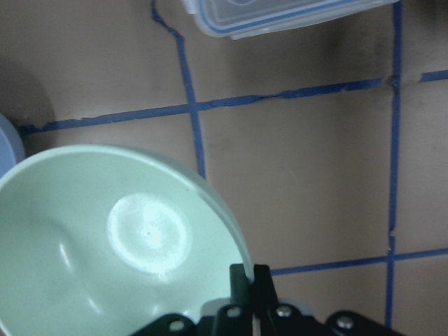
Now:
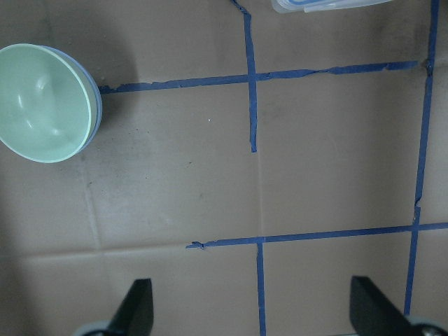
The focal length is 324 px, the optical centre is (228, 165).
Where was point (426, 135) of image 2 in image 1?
[396, 159]
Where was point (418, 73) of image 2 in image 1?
[383, 92]
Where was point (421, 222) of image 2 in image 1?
[396, 252]
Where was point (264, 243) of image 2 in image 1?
hidden
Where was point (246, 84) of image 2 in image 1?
[187, 115]
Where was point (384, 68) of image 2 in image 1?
[343, 89]
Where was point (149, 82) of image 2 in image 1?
[78, 119]
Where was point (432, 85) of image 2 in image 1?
[400, 104]
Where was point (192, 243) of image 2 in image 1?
hidden
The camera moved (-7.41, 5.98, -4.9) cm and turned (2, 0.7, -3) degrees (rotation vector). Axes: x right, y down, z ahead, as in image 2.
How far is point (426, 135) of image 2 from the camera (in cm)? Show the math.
Same point in image 1: (396, 159)
Lens distortion: small
Without the rotation = (396, 159) rotated by (-2, -0.7, 3) degrees = (391, 179)
Parallax in y = 179 - 135 = 44 px
Pixels from centre = 179 - 165 = 14 px
Depth = (focal length * move down - pixels from centre * move ahead) / parallax = (324 * 5.98 - 14 * (-4.9)) / 44 = (1937.52 - (-68.6)) / 44 = 2006.12 / 44 = 45.6 cm
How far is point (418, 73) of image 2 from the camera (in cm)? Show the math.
Same point in image 1: (383, 92)
Lens distortion: small
Without the rotation = (383, 92) rotated by (-2, -0.7, 3) degrees = (380, 112)
Parallax in y = 112 - 73 = 39 px
Pixels from centre = 112 - 165 = -53 px
Depth = (focal length * move down - pixels from centre * move ahead) / parallax = (324 * 5.98 - (-53) * (-4.9)) / 39 = (1937.52 - 259.7) / 39 = 1677.82 / 39 = 43.0 cm
